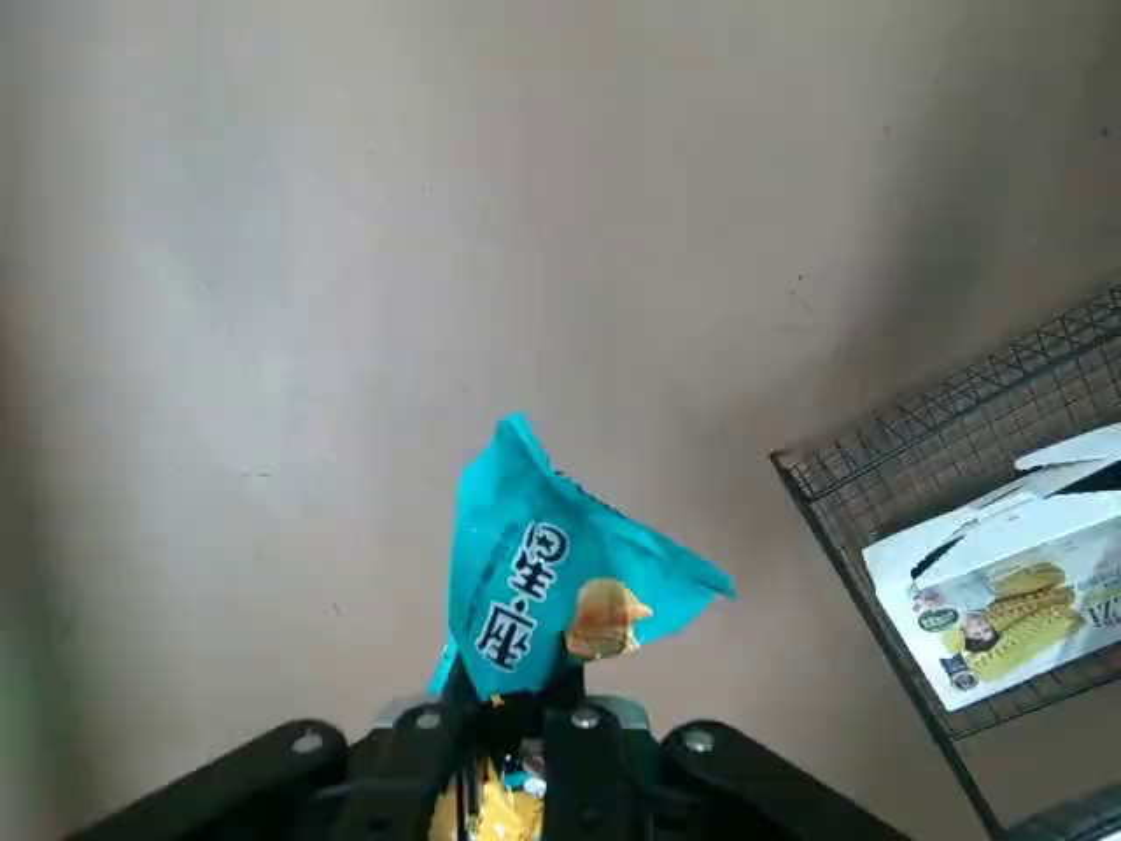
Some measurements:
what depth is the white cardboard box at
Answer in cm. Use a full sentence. Looking through the camera, the white cardboard box is about 33.9 cm away.
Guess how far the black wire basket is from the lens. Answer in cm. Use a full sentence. In camera coordinates, the black wire basket has a depth of 38.4 cm.
